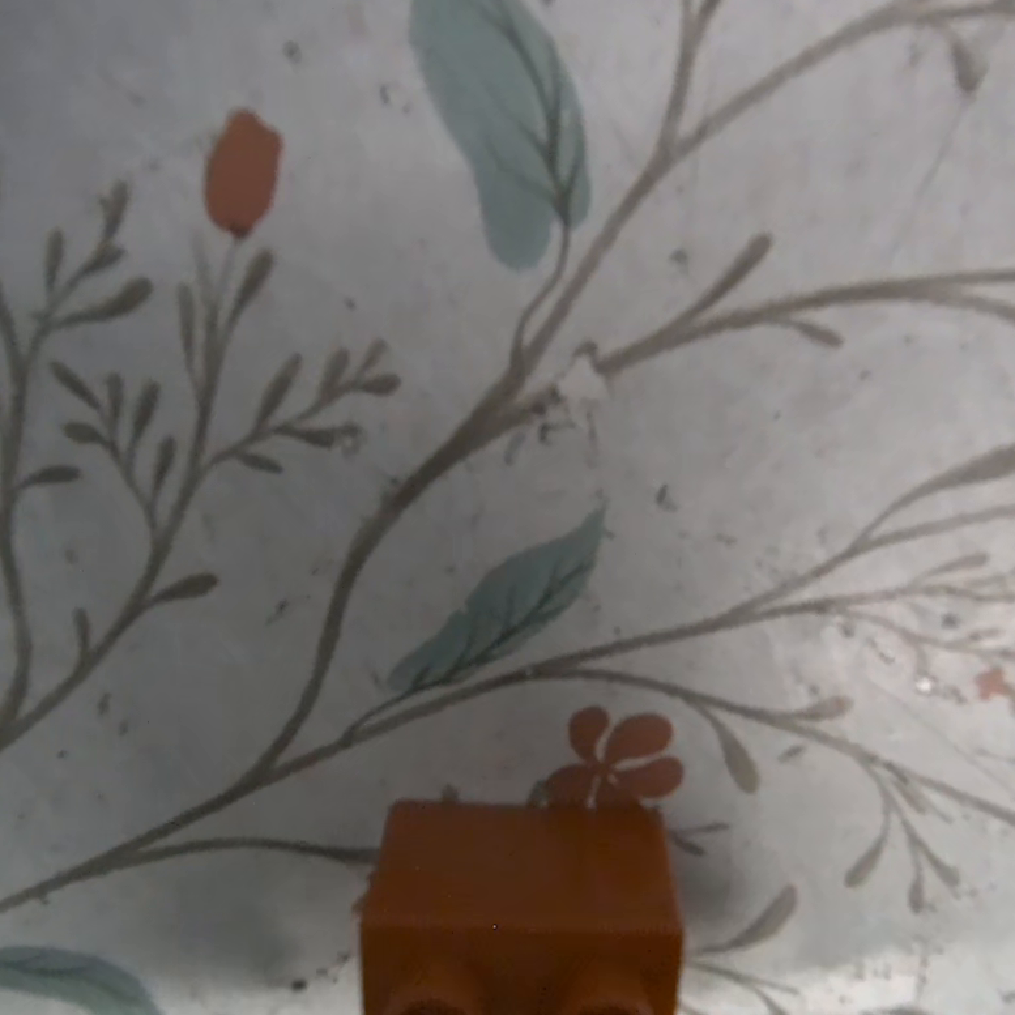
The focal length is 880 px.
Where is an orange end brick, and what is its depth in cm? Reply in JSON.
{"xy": [517, 933], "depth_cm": 8.3}
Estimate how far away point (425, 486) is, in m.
0.088
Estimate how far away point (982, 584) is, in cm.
9.3
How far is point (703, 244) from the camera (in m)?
0.081
